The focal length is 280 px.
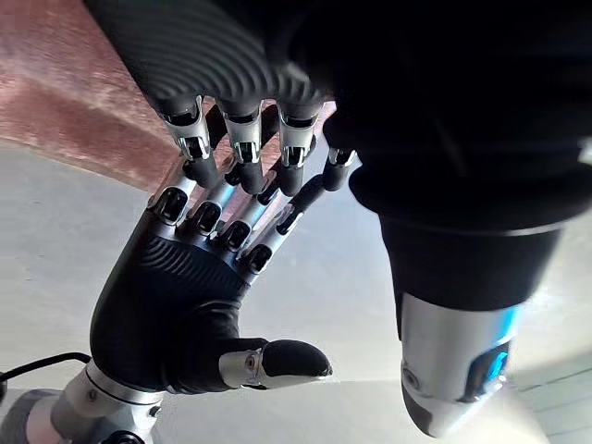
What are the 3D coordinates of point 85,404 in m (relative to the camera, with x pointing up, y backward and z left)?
(-0.080, -0.124, 0.098)

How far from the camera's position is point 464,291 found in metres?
0.07

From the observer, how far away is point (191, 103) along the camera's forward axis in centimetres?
8.8

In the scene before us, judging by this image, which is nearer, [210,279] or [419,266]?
[419,266]

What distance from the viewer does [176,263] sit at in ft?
0.38

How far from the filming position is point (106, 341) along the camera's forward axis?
0.359ft

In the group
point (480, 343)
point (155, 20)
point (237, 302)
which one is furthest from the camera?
point (237, 302)

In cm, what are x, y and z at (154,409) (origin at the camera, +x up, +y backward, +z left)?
(-8.4, -12.8, 6.9)

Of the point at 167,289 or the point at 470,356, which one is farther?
the point at 167,289

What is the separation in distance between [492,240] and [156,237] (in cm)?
11.2

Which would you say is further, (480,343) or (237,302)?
(237,302)

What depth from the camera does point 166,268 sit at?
0.11 meters

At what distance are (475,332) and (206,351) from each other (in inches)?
3.79

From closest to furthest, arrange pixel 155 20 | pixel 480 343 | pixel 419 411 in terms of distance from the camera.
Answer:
pixel 155 20 → pixel 480 343 → pixel 419 411

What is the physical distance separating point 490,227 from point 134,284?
0.389 ft

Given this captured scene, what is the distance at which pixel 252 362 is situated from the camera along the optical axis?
0.11 meters

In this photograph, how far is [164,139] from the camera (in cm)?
20.4

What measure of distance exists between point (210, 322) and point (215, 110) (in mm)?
99

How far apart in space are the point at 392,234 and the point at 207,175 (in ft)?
0.28

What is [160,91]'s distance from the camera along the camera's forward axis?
0.08 meters

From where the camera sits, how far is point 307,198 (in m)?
0.17

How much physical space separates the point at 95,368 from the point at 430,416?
0.444ft

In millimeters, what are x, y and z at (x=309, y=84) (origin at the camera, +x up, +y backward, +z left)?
(34, -65, -2)
